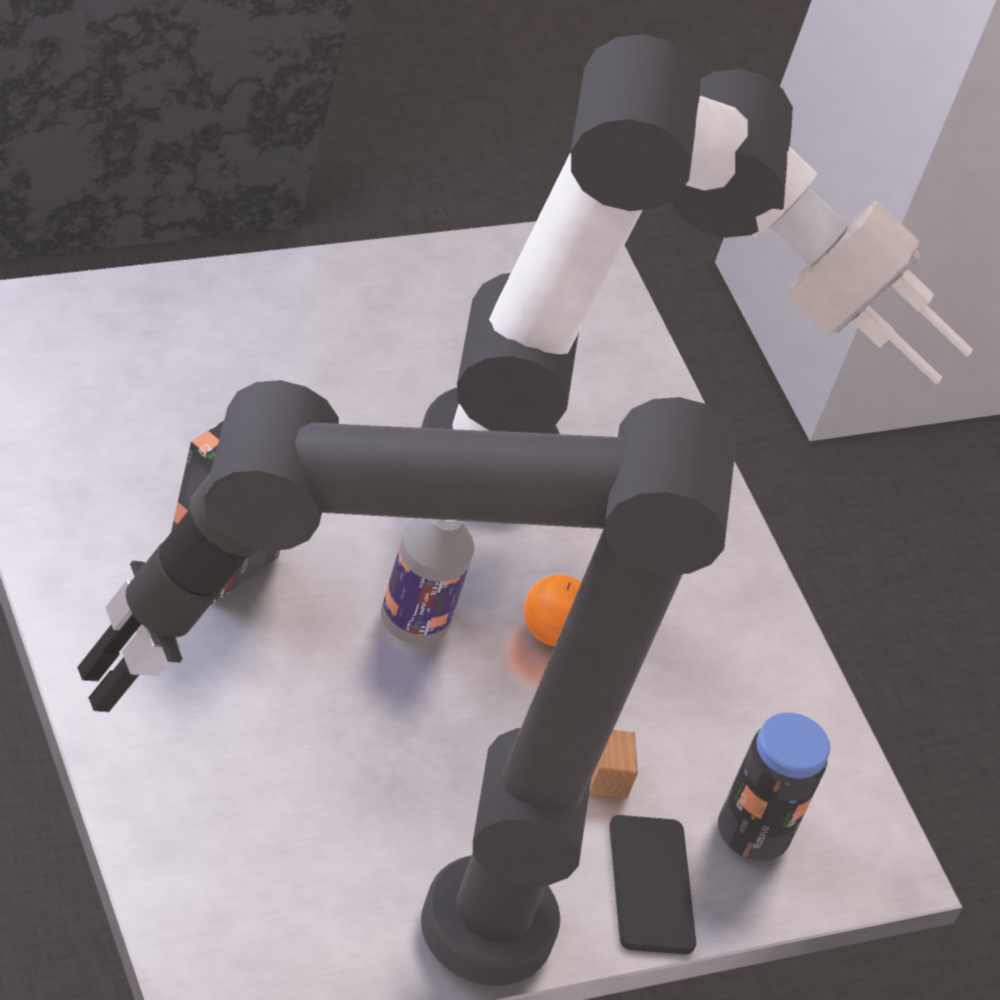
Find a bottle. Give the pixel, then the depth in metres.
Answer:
[427, 580], 3.134 metres

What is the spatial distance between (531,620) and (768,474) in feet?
4.89

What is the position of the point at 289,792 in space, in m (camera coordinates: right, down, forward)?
(-0.189, 0.262, 3.059)

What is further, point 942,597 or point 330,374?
point 942,597

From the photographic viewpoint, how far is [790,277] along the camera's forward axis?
4.70 meters

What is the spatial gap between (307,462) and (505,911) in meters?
0.51

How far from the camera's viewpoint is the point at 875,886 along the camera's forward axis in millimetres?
3132

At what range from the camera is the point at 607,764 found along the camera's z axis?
310.3 cm

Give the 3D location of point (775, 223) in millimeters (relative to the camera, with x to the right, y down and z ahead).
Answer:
(257, -257, 3176)

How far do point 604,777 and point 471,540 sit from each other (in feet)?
0.82

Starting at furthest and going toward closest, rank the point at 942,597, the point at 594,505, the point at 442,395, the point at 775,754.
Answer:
the point at 942,597 → the point at 442,395 → the point at 775,754 → the point at 594,505

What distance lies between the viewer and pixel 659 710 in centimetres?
321.4

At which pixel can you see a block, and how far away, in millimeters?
(616, 766), 3104 millimeters

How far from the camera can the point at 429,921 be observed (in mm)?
2965

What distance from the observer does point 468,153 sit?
494.6cm

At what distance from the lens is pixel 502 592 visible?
3.27m

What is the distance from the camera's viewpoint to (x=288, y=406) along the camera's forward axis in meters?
2.66

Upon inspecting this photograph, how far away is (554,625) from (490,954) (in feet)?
1.23

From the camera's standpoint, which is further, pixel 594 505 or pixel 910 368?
pixel 910 368
